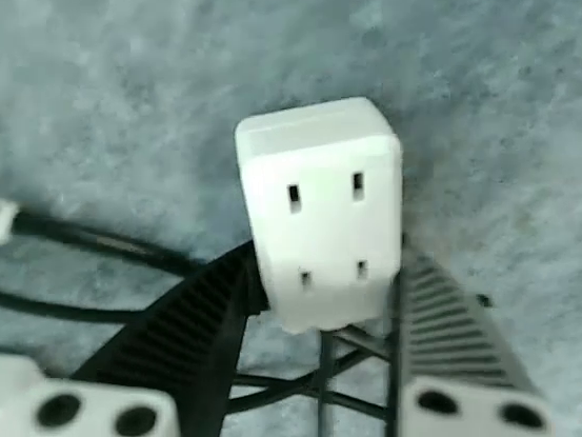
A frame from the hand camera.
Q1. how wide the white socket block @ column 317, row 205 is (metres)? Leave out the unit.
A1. 0.030

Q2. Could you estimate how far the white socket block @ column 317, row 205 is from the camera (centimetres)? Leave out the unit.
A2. 9.0

